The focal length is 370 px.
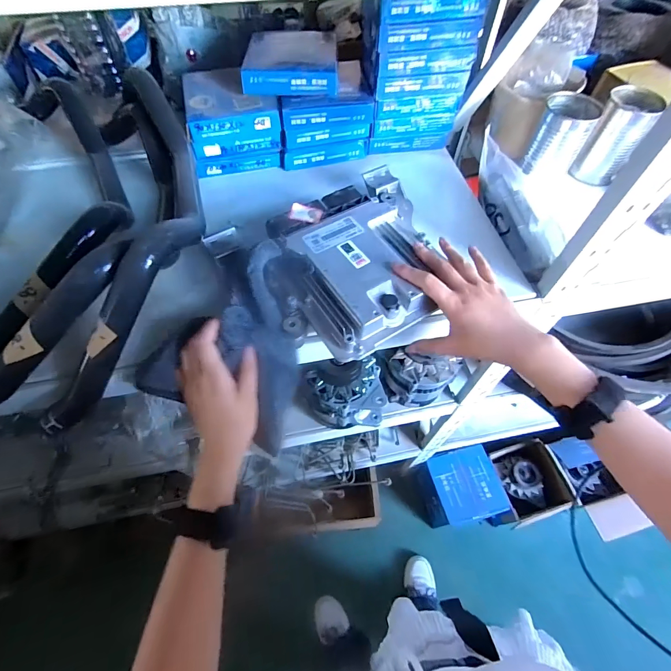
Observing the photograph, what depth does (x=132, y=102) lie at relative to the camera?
0.544 metres

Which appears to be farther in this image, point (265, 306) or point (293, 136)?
point (293, 136)

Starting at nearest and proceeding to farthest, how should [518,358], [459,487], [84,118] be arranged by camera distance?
[518,358] → [84,118] → [459,487]

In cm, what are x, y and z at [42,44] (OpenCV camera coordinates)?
(-52.3, -52.0, 66.5)

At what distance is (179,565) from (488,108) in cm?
70.6

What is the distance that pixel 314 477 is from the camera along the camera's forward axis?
101.4cm

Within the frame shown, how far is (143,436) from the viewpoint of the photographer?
643 mm

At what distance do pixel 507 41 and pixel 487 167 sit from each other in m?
0.187

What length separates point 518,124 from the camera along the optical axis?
0.564 m

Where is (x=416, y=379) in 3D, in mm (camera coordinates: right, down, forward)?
(145, 78, 666)

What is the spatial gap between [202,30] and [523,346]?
705 millimetres

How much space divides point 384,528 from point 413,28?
132.8 cm

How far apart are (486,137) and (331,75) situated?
263 millimetres

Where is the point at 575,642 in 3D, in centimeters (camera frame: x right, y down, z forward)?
(74.0, 94.7, 115.0)

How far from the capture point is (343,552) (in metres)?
1.206

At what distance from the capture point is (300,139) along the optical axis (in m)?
0.566

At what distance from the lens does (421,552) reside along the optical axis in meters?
1.286

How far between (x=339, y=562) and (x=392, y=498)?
27.2cm

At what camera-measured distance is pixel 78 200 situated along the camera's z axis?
62.0 cm

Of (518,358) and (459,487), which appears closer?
(518,358)

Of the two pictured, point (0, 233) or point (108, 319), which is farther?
point (0, 233)

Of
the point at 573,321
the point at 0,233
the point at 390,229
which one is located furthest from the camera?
the point at 573,321

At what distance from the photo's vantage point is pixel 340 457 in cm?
103.1
